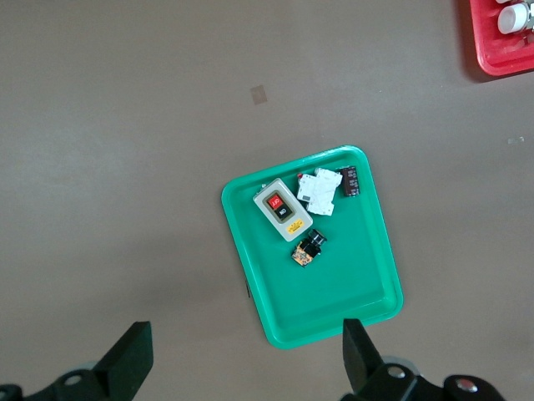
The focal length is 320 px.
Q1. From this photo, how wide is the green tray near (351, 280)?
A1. 26.3 cm.

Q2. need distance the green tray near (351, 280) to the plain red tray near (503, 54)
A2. 48.4 cm.

